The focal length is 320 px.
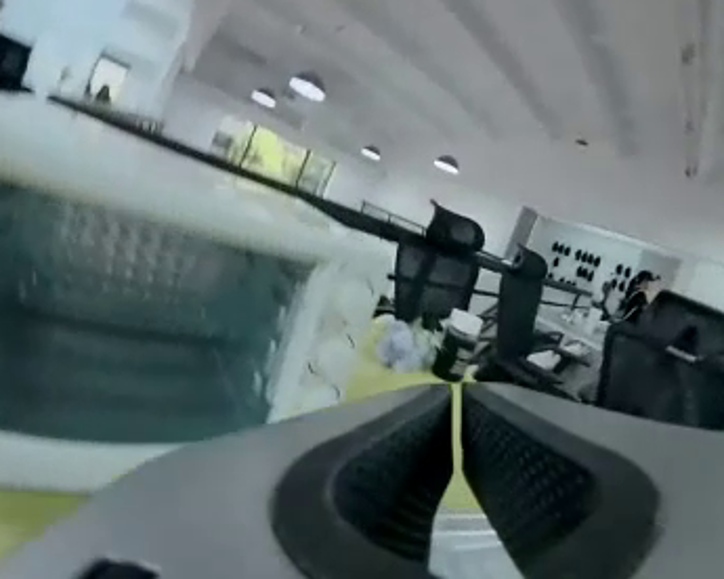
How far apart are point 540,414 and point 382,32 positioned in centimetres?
496.9

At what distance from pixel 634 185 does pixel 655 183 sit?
1.157ft

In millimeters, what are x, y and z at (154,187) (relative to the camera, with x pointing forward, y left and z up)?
(203, 144, 62)

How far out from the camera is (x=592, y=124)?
11.380 ft

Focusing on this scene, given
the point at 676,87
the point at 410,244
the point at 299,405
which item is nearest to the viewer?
the point at 299,405

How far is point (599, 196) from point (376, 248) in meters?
5.686

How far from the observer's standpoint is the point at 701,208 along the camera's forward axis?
2.880 m

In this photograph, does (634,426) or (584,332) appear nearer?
(634,426)

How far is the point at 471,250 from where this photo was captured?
1.299 metres

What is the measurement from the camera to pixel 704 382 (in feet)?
1.979

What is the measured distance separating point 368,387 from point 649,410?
960mm

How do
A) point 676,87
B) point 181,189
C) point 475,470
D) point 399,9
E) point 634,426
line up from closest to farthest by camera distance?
point 634,426 < point 475,470 < point 181,189 < point 676,87 < point 399,9

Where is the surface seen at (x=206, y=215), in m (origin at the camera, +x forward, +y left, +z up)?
(0.228, 0.114, 0.050)

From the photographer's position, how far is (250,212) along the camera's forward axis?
24.8cm

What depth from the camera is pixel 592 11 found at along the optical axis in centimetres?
169.4

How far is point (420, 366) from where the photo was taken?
722 millimetres

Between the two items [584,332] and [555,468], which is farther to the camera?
[584,332]

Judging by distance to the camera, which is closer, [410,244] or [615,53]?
[410,244]

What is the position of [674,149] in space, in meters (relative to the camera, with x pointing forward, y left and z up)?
(2.823, -4.389, 1.866)

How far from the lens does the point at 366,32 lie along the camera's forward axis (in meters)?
3.667

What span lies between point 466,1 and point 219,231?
3.854 m

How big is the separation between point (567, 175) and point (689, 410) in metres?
5.296

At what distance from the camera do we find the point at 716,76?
1.267 meters
